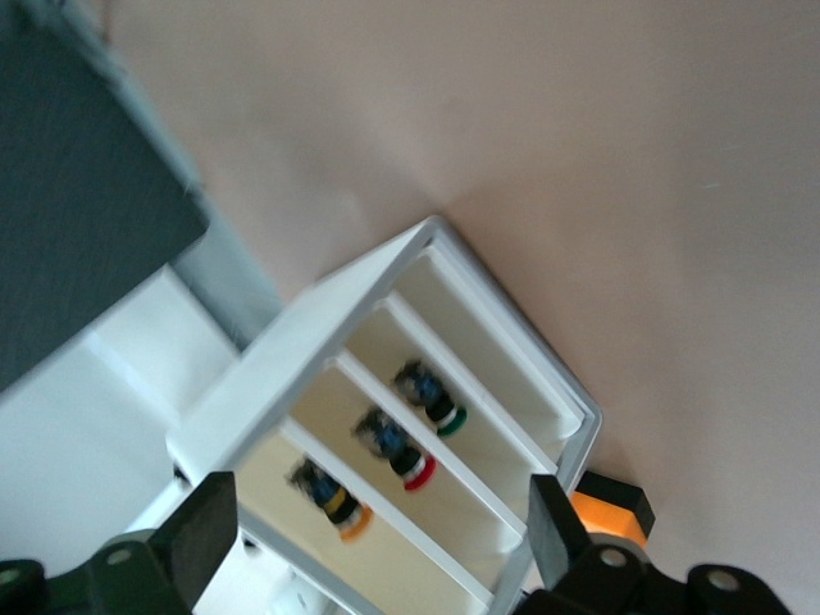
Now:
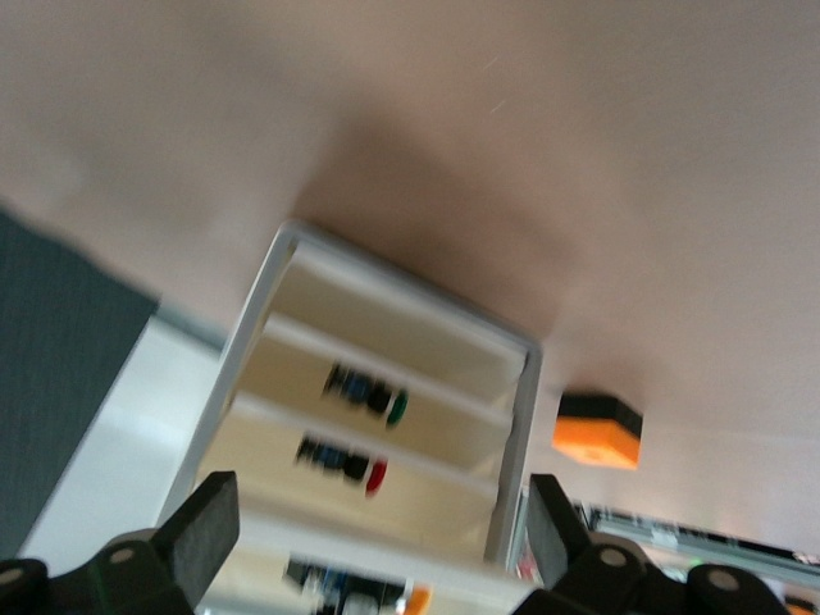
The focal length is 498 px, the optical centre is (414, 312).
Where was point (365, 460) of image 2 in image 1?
[419, 454]
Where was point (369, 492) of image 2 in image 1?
[410, 488]
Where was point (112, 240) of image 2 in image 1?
[237, 175]
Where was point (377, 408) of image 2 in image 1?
[433, 415]
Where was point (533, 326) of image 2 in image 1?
[605, 393]
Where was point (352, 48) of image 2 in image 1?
[611, 94]
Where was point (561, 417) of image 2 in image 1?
[579, 492]
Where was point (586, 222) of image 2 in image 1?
[724, 313]
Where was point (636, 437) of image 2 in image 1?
[644, 538]
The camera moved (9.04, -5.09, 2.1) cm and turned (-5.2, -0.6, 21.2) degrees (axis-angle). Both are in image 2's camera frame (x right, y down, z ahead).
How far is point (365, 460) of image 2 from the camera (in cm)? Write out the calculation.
In image 1: (419, 454)
Lens distortion: small
Corrected for the turn = (419, 454) rotated by (5.2, 0.6, -21.2) degrees = (466, 395)
Shift in x = 466 - 365 = 101 px
Pixels from centre = 466 - 414 = 52 px
Depth = (focal length · move right - pixels from centre · move ahead) / shift = (498 · 9.04 - 52 · 2.1) / 101 = (4501.92 - 109.2) / 101 = 4392.72 / 101 = 43.5 cm
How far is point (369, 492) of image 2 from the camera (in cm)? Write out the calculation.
In image 1: (410, 488)
Lens distortion: small
Corrected for the turn = (410, 488) rotated by (5.2, 0.6, -21.2) degrees = (469, 429)
Shift in x = 469 - 369 = 100 px
Pixels from centre = 469 - 414 = 55 px
Depth = (focal length · move right - pixels from centre · move ahead) / shift = (498 · 9.04 - 55 · 2.1) / 100 = (4501.92 - 115.5) / 100 = 4386.42 / 100 = 43.9 cm
